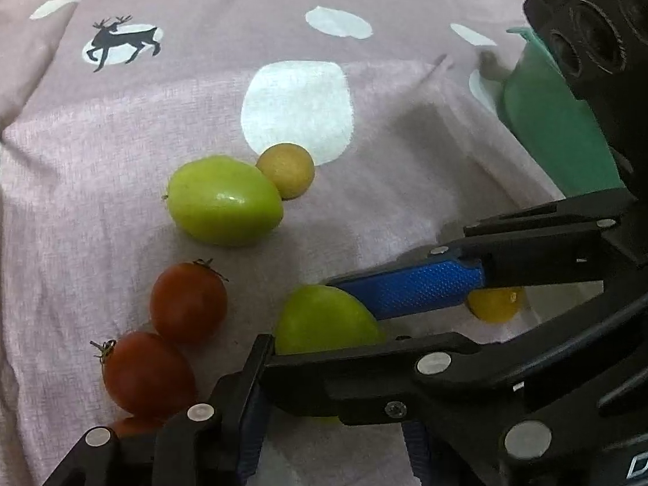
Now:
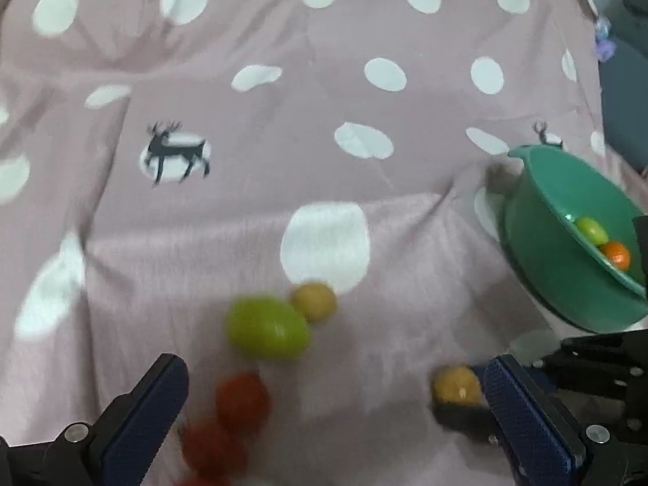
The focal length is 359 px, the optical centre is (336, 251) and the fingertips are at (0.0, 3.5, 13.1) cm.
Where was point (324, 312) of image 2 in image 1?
[298, 183]
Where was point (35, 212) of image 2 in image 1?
out of view
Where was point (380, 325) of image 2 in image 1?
[373, 199]
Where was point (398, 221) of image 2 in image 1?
[385, 87]
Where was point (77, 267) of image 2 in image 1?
out of view
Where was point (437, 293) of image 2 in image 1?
[441, 166]
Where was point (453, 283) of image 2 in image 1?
[460, 158]
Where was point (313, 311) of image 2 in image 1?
[284, 182]
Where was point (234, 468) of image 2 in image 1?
[177, 396]
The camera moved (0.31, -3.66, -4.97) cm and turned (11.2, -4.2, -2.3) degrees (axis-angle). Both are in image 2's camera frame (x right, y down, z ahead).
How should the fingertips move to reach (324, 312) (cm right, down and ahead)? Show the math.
Same point in image 1: (298, 183)
Lens distortion: small
Without the rotation = (298, 183) rotated by (-11.2, 4.2, 2.3) degrees = (326, 253)
Disparity in y = 253 - 312 = -59 px
Pixels from centre = 253 - 251 = 2 px
Depth = (focal length × move down - pixels from centre × move ahead) / disparity = (359 × (-3.66) - 2 × (-4.97)) / (-59) = (-1313.94 - (-9.94)) / (-59) = -1304 / (-59) = 22.1 cm
Right of the camera = (x - centre x) × depth / focal length = (324 - 336) × 22.1 / 359 = -0.7 cm
Down from the camera = (y - centre y) × depth / focal length = (312 - 251) × 22.1 / 359 = 3.8 cm
From the fingertips = (right, down, depth) - fingertips = (-0.7, 3.8, 22.1) - (0.0, 3.5, 13.1) = (-0.7, 0.3, 9.0) cm
Between the fingers? no
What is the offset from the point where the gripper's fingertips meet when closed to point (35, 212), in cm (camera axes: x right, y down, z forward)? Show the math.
Same point in image 1: out of view, so can't triangulate
Depth by eye ≈ 21.5 cm
Right of the camera ≈ -24.7 cm
Down from the camera ≈ -3.2 cm
From the fingertips = (right, down, depth) - fingertips = (-24.7, -3.2, 21.5) - (0.0, 3.5, 13.1) = (-24.7, -6.7, 8.4) cm
Between the fingers? no
